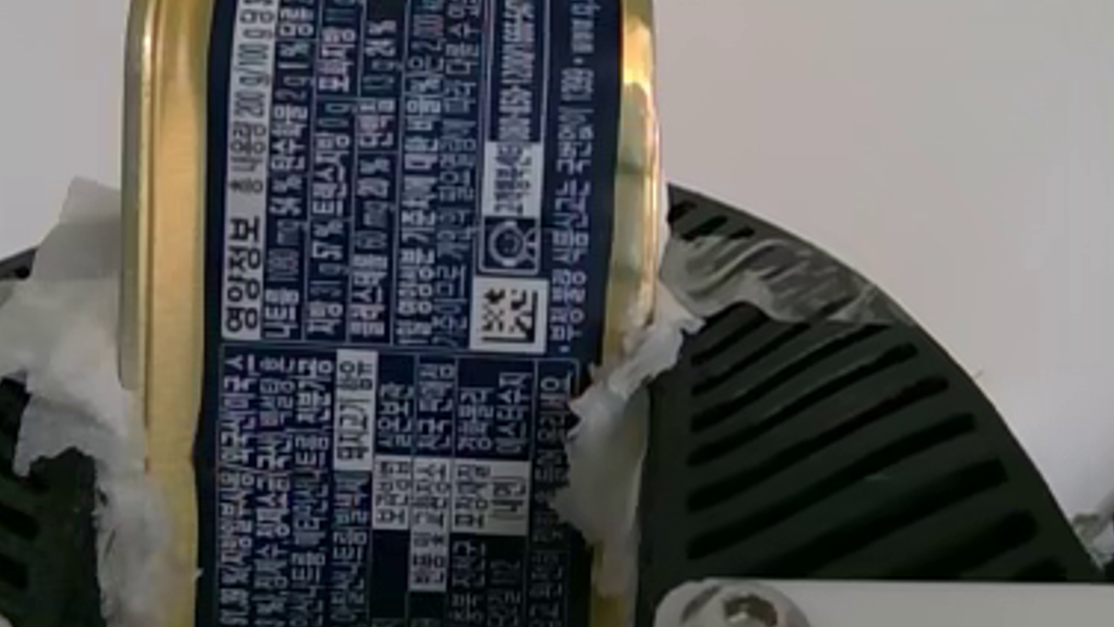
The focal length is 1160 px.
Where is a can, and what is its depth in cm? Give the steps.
Position in the image: (394, 223)
Edge pixels: (121, 374), (582, 382)
Span in pixels = √((582 - 121)² + (382 - 374)²) = 461 px
Actual span ≈ 4.0 cm
Distance = focal length × actual span / span in pixels = 1160 × 4.0 / 461 = 10.1 cm
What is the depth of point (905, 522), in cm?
8.2
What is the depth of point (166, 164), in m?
0.100
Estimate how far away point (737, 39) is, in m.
0.815
